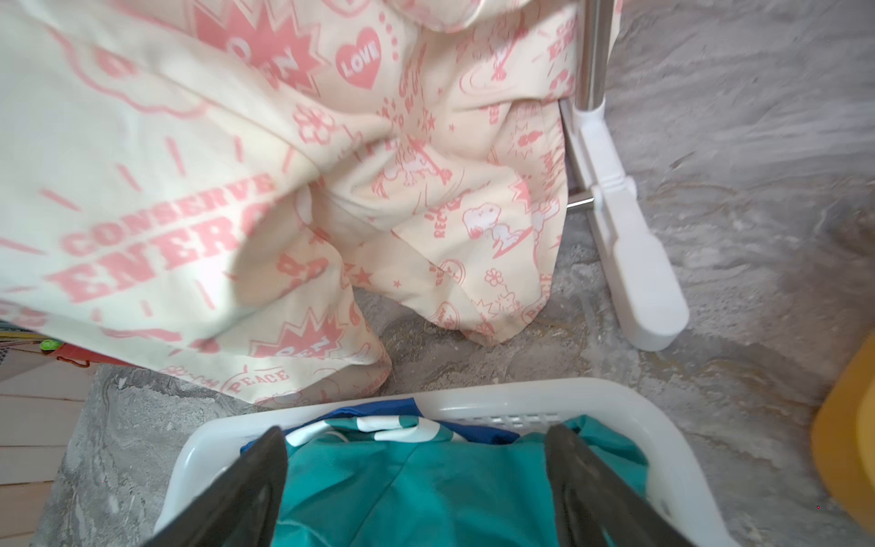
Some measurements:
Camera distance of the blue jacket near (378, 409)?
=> 179 mm.
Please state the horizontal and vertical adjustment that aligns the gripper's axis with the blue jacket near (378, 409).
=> Left: 25 mm, down: 60 mm.
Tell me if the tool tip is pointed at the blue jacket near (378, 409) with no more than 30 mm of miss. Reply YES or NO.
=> NO.
